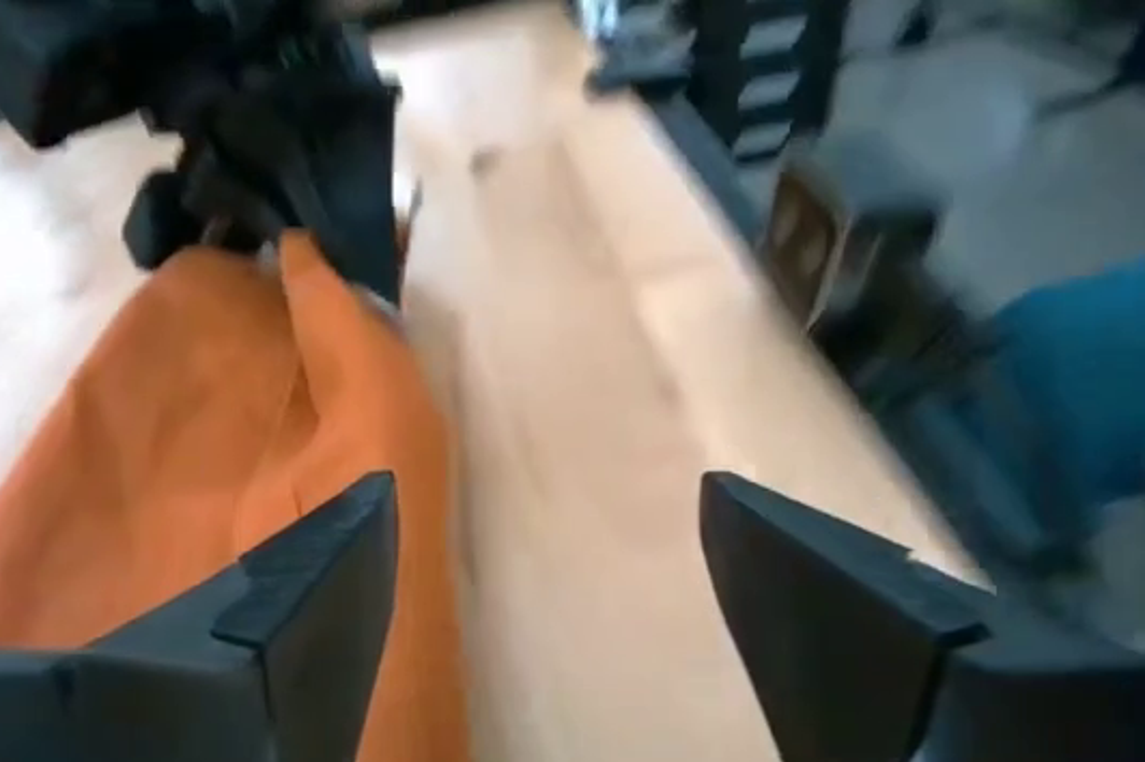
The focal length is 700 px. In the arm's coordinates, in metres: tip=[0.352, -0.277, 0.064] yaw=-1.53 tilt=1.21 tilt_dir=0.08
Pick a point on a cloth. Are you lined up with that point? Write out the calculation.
Cloth: pixel (248, 397)
Going straight down, the gripper lands at: (569, 716)
Error right in the image: about -0.100 m
Error up in the image: about 0.113 m
Image right, in the arm's axes = (cos(yaw), sin(yaw)) = (cos(-1.53), sin(-1.53)) = (0.041, -0.999)
Image up, in the arm's axes = (-sin(yaw), cos(yaw)) = (0.999, 0.041)
Move = error right * image right + error up * image up = -0.100 * (0.041, -0.999) + 0.113 * (0.999, 0.041) = (0.109, 0.105) m
Goal = tip + move = (0.352, -0.277) + (0.109, 0.105) = (0.461, -0.172) m
Length of the move = sqrt(0.109^2 + 0.105^2) = 0.151 m
Lined up (within 0.02 m)? 0.151 >= 0.02, so no
